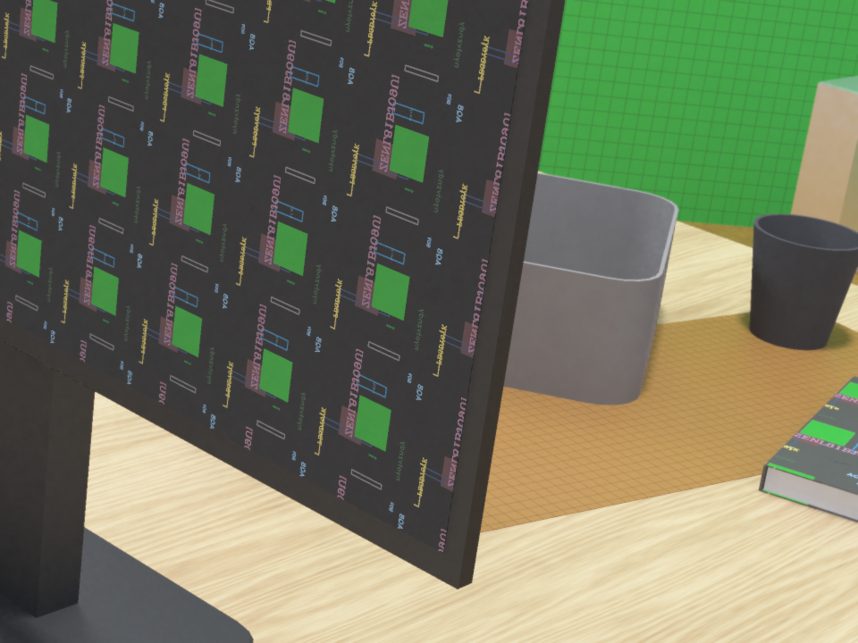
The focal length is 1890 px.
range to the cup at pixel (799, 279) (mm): 1408
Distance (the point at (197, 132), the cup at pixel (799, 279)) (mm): 756
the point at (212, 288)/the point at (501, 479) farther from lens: point at (501, 479)
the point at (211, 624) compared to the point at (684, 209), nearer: point at (211, 624)
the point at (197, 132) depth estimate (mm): 748
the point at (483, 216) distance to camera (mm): 657
